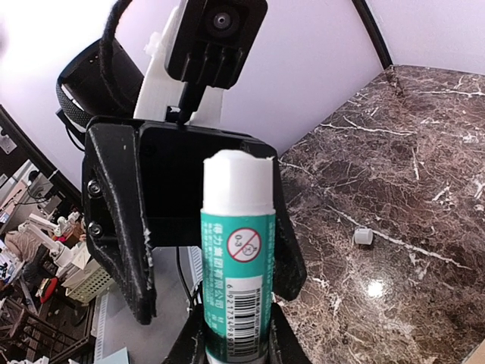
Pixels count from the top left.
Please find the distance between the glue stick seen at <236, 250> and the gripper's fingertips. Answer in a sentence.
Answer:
The separation between the fingertips and the glue stick seen at <236, 250> measures 1.6 inches.
